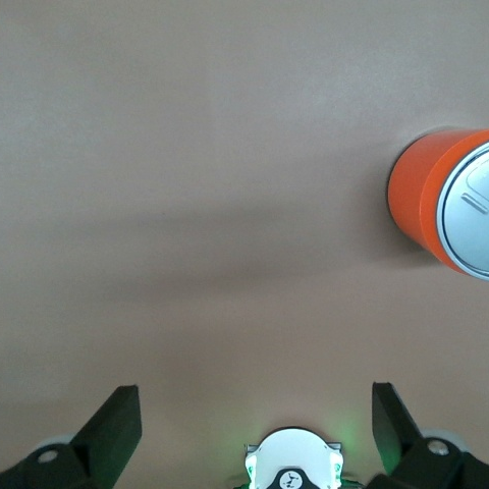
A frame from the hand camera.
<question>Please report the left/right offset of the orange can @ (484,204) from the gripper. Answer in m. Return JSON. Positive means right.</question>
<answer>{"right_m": 0.230}</answer>
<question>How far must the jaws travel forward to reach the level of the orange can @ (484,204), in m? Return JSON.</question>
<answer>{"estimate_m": 0.265}</answer>
